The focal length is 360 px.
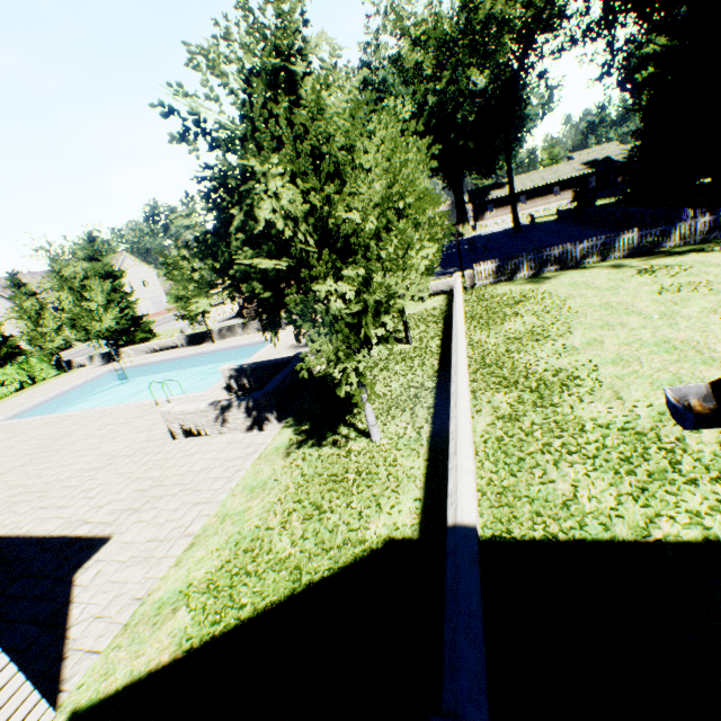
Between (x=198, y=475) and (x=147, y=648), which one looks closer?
(x=147, y=648)

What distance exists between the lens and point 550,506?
5.29 meters

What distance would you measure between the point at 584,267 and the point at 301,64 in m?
18.0

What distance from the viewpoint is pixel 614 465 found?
228 inches

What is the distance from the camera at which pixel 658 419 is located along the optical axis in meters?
6.45

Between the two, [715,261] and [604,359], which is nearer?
[604,359]

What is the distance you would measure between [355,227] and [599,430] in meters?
5.74

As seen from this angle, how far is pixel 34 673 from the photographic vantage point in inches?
196

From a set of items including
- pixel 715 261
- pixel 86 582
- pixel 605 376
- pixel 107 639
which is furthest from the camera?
pixel 715 261

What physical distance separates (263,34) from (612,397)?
8.83 metres

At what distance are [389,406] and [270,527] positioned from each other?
4.29 metres

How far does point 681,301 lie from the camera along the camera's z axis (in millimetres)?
11250

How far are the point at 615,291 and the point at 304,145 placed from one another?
13480 mm

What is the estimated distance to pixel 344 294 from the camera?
21.9 feet

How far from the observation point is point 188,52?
4664 mm

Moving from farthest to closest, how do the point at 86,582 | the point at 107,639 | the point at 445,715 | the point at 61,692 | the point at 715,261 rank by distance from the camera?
the point at 715,261
the point at 86,582
the point at 107,639
the point at 61,692
the point at 445,715

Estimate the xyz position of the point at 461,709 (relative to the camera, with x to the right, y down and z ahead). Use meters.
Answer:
(0.78, 2.71, 2.80)

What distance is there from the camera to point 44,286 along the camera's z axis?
24.2 m

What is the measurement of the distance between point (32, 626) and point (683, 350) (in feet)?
45.5

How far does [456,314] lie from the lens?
43.0 feet

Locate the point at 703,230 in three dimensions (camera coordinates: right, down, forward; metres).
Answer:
(17.16, -6.51, 18.03)

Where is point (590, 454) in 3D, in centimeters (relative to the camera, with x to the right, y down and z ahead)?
(393, 160, 614)

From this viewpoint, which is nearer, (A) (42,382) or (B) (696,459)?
(B) (696,459)
